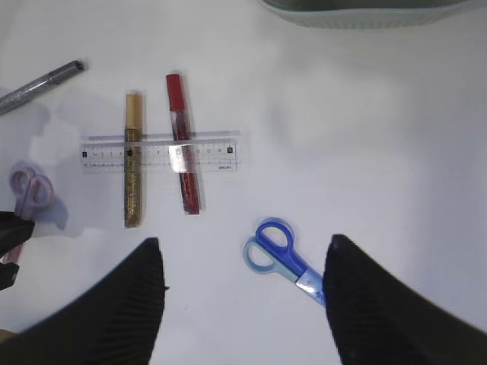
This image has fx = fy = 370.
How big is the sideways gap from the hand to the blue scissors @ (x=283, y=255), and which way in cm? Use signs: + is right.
+4.0
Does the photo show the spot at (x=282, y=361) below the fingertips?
yes
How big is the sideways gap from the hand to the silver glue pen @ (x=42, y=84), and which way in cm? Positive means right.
-19.5
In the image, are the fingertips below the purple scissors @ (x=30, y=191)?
yes
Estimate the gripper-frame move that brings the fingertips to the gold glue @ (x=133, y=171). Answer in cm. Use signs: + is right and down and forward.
(-10.0, +8.0, +23.2)
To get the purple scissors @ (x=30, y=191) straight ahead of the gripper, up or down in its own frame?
down
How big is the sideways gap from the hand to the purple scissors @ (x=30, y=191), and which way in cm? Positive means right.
-22.7
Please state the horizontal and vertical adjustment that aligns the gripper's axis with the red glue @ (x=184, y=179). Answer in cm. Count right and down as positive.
(-4.9, +8.0)
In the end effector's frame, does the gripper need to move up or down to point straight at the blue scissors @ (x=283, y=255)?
down
